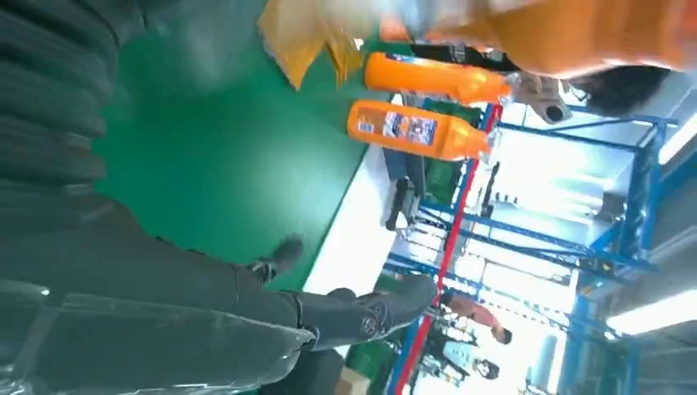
The estimated depth of the spot at [310, 240] from the camera is 26.8 in.
Looking through the camera, the spot at [316, 378] is about 26.4 in away.
The camera sees the spot at [200, 243] at a depth of 16.7 in.
The 3D distance between the spot at [316, 378] and the spot at [200, 243] comes to 15.5 in.
